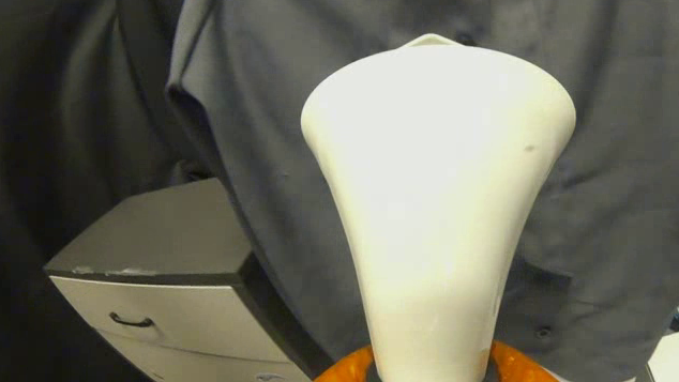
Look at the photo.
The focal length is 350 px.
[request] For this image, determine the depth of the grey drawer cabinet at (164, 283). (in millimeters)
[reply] 355
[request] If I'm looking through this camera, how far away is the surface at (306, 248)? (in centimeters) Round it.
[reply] 29
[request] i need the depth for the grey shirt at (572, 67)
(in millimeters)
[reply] 182
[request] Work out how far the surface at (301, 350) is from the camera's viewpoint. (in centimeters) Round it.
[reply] 37
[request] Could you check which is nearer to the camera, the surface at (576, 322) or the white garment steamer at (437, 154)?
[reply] white garment steamer at (437, 154)
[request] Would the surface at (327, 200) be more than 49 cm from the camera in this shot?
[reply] Nope.
